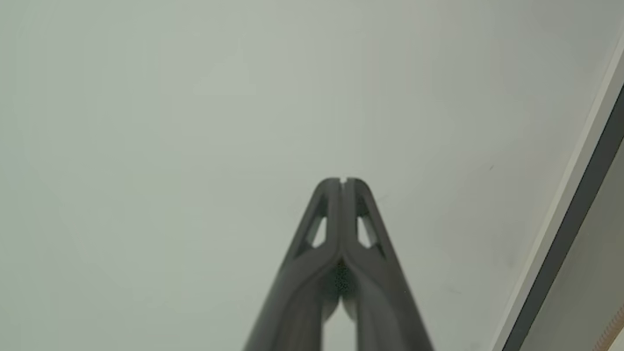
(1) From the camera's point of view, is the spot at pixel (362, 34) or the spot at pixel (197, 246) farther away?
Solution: The spot at pixel (197, 246)
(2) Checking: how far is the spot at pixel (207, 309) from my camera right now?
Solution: 83.7 centimetres
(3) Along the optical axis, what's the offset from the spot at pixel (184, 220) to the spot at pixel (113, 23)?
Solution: -17.2 centimetres
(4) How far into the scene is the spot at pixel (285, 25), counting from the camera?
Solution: 54.4 centimetres
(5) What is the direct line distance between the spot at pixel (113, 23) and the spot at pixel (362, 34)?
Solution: 31.1 centimetres
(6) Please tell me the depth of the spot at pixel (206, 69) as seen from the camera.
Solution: 57.8 centimetres
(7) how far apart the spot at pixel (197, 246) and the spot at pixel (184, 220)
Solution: 5.7 centimetres
